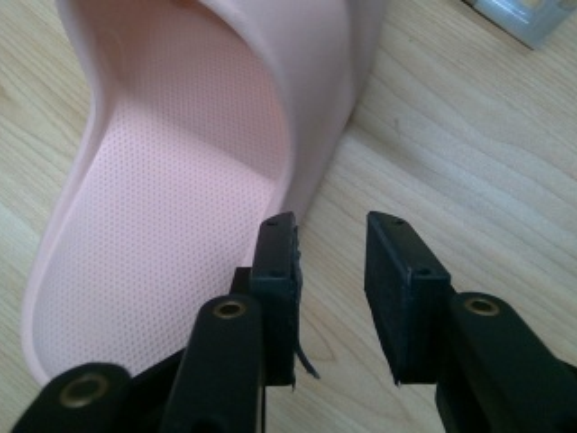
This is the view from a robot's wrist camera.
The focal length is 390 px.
Input: depth check: the point at [464, 309] vs the upright slipper at pixel [188, 181], which is farther
Format: JSON
Output: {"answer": "upright slipper at pixel [188, 181]"}
Input: What's the distance to the point at [256, 285] from the camera position, in metres? Format: JSON
Output: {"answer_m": 0.077}
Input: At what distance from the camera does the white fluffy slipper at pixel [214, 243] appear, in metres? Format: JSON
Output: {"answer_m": null}
Input: Please tell me the depth of the point at [370, 202] as seen from the camera. I need it in metres. Format: JSON
Output: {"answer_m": 0.173}
